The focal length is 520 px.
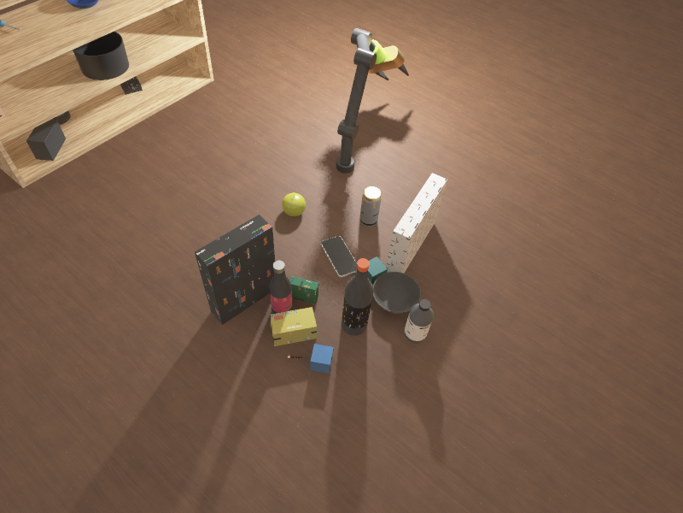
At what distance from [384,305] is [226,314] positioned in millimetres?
464

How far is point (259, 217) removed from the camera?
138.4cm

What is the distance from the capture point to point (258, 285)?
1508 mm

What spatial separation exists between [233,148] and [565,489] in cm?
152.5

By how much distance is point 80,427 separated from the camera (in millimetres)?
1315

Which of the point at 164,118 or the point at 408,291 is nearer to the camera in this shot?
the point at 408,291

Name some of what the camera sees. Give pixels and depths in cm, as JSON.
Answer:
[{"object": "cube", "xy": [321, 358], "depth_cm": 140.5}, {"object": "box", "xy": [304, 290], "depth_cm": 152.5}, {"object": "bottle", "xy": [358, 300], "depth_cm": 136.4}]

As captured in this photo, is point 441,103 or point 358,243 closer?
point 358,243

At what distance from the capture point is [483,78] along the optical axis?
2326mm

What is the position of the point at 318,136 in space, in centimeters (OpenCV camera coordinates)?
(-8.8, -46.5, 203.0)

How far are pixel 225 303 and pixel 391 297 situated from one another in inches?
19.44

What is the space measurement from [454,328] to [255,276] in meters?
0.60

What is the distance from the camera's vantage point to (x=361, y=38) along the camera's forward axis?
1.75 meters

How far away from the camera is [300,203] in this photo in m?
1.73

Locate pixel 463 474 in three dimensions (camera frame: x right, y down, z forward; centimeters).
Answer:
(30.1, 53.9, 129.5)

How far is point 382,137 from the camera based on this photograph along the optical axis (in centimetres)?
204.8

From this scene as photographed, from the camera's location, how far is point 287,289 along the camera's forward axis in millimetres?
1423

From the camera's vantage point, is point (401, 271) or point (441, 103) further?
point (441, 103)
